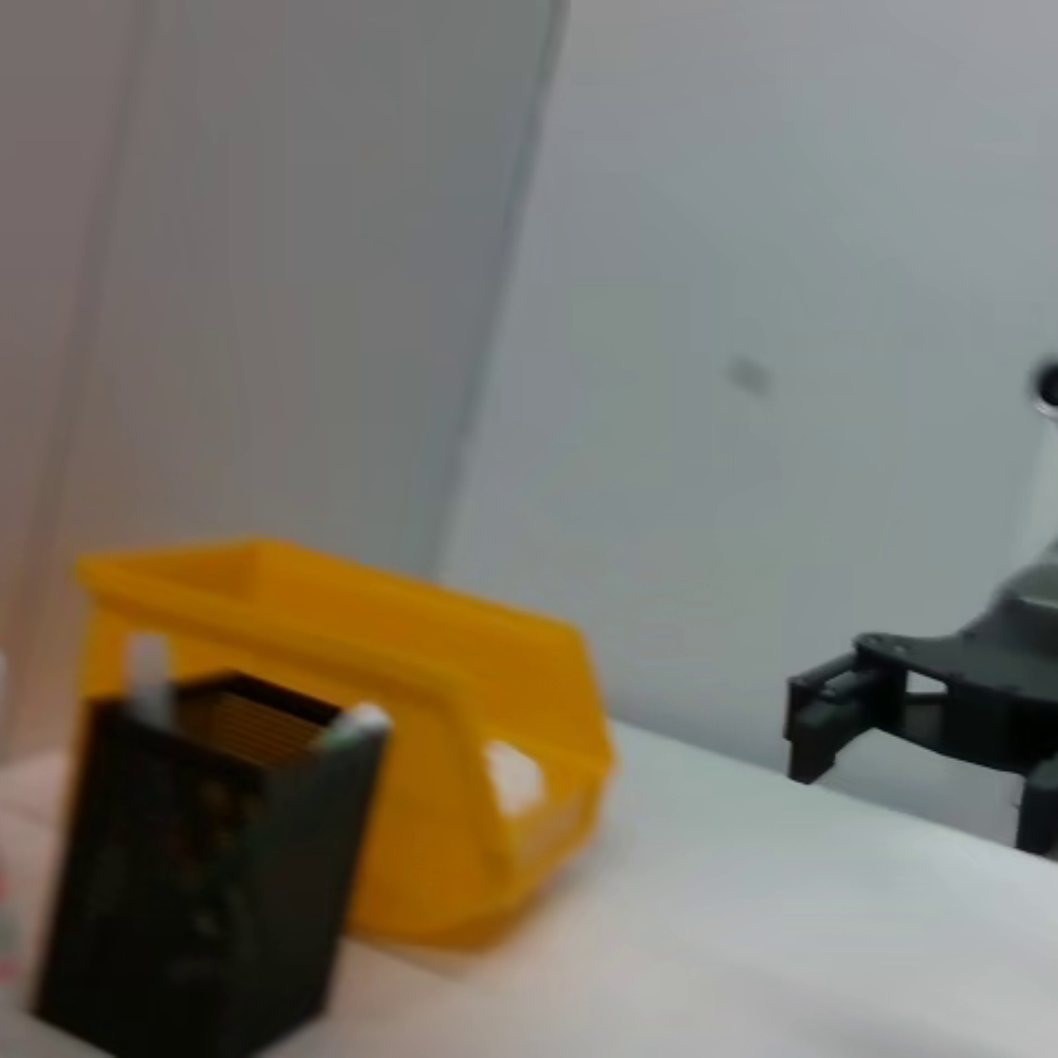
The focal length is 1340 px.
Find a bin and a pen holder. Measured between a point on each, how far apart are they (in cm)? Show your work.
Bin: at (340, 644), depth ≈ 53.1 cm
Pen holder: at (217, 821), depth ≈ 41.3 cm
Difference in the image plane ≈ 4.6 cm
Depth difference = 53.1 − 41.3 = 11.8 cm
Straight-line distance = √(difference in the image plane² + depth difference²) = √(4.6² + 11.8²) = 12.7 cm
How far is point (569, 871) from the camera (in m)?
0.661
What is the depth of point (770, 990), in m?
0.581
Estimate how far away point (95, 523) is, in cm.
65.6
